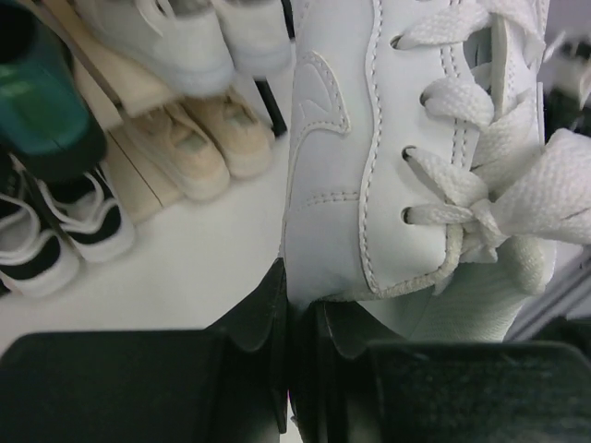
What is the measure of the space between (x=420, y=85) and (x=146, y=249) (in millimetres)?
533

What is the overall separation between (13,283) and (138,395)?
54.2cm

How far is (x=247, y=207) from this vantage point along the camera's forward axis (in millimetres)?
605

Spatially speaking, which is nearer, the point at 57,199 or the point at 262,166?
the point at 57,199

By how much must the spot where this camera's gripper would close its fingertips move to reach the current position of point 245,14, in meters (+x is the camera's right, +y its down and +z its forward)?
(-0.056, -0.229, 0.212)

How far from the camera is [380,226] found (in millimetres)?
96

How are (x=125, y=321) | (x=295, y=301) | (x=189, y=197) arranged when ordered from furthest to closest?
1. (x=189, y=197)
2. (x=125, y=321)
3. (x=295, y=301)

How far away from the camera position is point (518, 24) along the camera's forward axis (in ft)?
0.33

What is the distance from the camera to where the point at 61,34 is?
41.9cm

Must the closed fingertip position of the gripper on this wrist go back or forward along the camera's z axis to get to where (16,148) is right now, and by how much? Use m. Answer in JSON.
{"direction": "forward", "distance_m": 0.149}

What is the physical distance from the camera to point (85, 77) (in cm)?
39.3

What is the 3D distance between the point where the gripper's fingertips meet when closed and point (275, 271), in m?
0.02

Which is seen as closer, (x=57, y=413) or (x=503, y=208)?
(x=57, y=413)

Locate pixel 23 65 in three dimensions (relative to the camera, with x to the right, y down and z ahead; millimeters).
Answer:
(-200, -113, 259)

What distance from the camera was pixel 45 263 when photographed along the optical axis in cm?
44.2

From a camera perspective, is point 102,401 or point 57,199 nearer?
point 102,401

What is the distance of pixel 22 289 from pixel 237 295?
273mm

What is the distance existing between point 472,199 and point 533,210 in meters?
0.01

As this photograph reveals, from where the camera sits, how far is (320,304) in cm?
9.7

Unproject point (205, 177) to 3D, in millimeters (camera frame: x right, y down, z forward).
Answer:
(-139, -65, 530)

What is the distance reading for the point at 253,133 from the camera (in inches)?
21.25

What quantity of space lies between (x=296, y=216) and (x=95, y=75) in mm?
402

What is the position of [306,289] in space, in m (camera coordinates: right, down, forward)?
(0.002, 0.020, 0.106)

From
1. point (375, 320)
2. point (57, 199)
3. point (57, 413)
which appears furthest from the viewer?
point (57, 199)

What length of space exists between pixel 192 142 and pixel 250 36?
0.20m

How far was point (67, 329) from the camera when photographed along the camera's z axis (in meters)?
0.49

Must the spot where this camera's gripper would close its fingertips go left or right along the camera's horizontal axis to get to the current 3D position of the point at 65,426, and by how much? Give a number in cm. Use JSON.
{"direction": "left", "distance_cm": 2.0}
